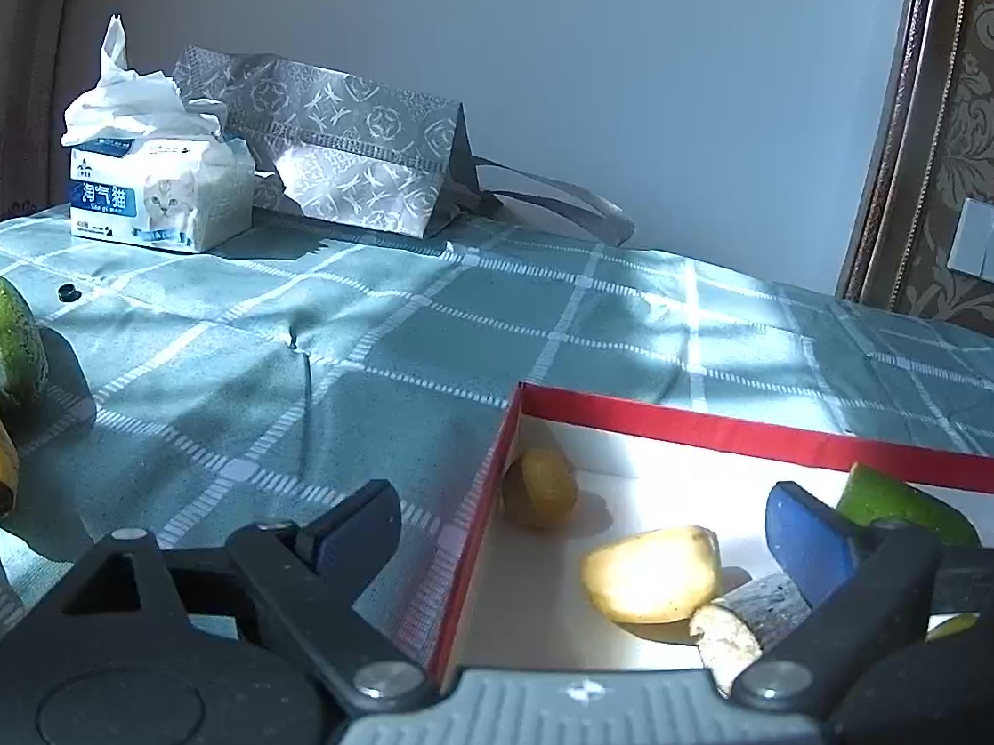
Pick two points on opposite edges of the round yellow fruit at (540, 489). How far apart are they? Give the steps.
True size: about 2.9 cm
Edges: (540, 448), (540, 528)
Size in pixels = 528 - 448 = 80 px
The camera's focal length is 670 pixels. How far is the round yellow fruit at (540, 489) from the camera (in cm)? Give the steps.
Depth = focal length * true size / size in pixels = 670 * 2.9 / 80 = 24.3 cm
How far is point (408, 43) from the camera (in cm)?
77.1
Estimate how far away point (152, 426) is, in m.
0.231
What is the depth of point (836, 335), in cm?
54.0
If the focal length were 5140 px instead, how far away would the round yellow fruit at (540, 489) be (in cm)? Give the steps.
Depth = focal length * true size / size in pixels = 5140 * 2.9 / 80 = 186.3 cm
